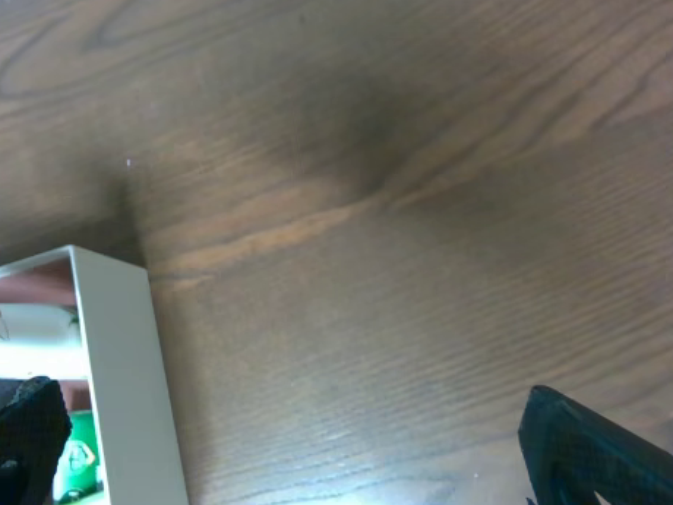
Question: Point (x=62, y=463): more than 60 cm from the lens or not?
Answer: No

Question: How far apart, point to point, are point (x=10, y=466) and point (x=343, y=223) in cm?
Answer: 28.5

Question: What's the z-distance of point (x=10, y=466) from the camera in cm?
Answer: 7.4

Question: Measure point (x=504, y=375) to point (x=49, y=428), straight line. (in cm)
Answer: 28.5

Question: Tell me how far into the scene point (x=672, y=171) sits, measured from the camera. (in cm)
Answer: 33.0

Question: Not the pixel distance, the real one: how far is point (x=672, y=171) from point (x=62, y=463) in cm?
Answer: 44.7

Question: Point (x=504, y=375) — depth in cm?
Answer: 31.6

Question: At what distance from the camera does point (x=343, y=223) appear in cm?
Answer: 34.7

